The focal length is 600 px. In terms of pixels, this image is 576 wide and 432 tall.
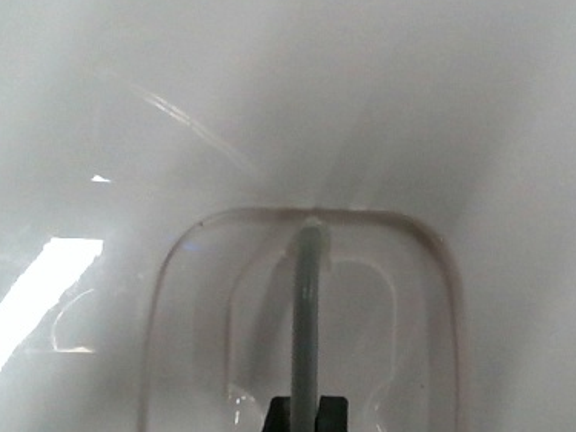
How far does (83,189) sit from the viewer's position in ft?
0.59

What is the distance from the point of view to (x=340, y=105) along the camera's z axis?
0.18 meters

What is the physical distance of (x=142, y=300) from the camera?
0.19 meters

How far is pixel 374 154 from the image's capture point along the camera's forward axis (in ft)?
0.62

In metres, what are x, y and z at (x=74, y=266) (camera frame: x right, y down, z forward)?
(-0.062, 0.015, 0.180)

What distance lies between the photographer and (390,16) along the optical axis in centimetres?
17.3

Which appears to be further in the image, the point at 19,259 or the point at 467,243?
the point at 467,243

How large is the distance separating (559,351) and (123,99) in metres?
0.16

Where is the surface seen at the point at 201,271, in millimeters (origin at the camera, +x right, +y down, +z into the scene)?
(-26, 17, 190)

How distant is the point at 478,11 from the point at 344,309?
102 mm

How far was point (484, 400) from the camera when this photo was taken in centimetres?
19.4

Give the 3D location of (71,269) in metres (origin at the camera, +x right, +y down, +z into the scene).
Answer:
(-0.063, 0.016, 0.180)

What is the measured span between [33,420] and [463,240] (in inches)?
5.58

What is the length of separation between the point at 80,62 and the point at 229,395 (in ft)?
0.35

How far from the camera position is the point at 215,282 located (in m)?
0.19

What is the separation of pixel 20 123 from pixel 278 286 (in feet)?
0.28

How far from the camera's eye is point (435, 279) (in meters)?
0.20

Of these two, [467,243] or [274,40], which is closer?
[274,40]

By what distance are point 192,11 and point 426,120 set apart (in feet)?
0.25

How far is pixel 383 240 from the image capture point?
0.645 ft
